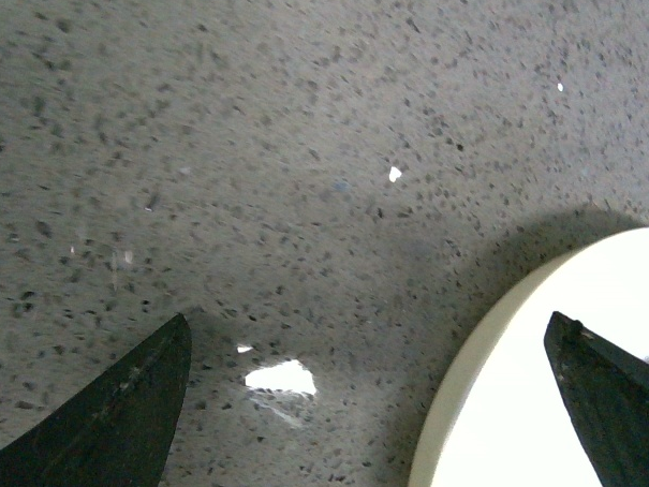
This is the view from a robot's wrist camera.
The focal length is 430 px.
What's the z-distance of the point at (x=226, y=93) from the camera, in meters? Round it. 0.11 meters
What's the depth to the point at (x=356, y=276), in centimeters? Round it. 12 centimeters
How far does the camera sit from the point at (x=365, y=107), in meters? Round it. 0.12 meters
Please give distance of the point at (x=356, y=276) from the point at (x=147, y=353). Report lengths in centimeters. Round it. 6 centimeters
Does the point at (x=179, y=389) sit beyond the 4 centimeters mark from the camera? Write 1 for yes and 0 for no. 1
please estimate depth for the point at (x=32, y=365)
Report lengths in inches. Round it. 4 inches
